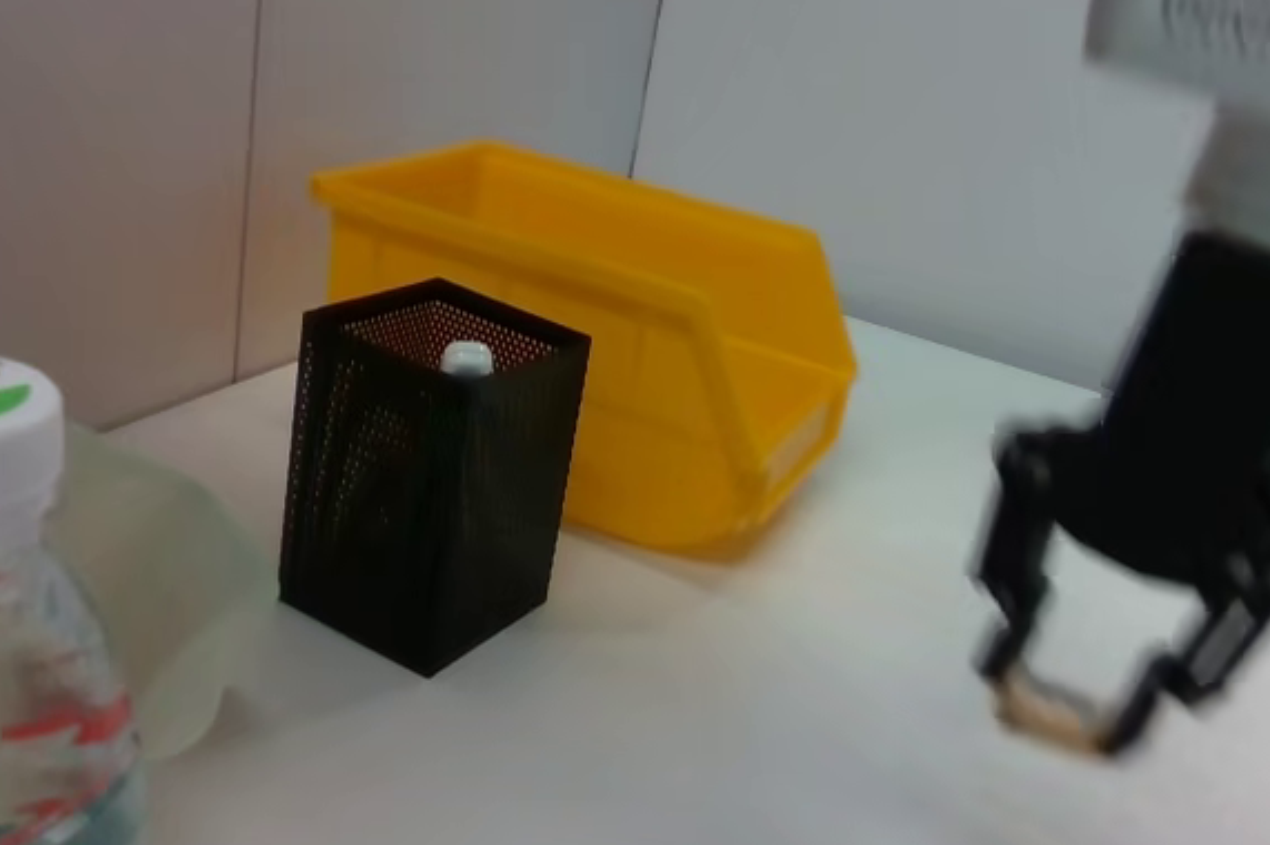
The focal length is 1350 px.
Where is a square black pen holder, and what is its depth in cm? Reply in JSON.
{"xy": [430, 474], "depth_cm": 43.6}
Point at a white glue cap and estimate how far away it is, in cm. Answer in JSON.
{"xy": [14, 430], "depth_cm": 19.9}
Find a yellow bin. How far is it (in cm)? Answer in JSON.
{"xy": [706, 305], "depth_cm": 51.2}
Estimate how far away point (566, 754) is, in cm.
43.4
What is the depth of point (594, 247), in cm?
66.5
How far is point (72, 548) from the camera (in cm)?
44.4
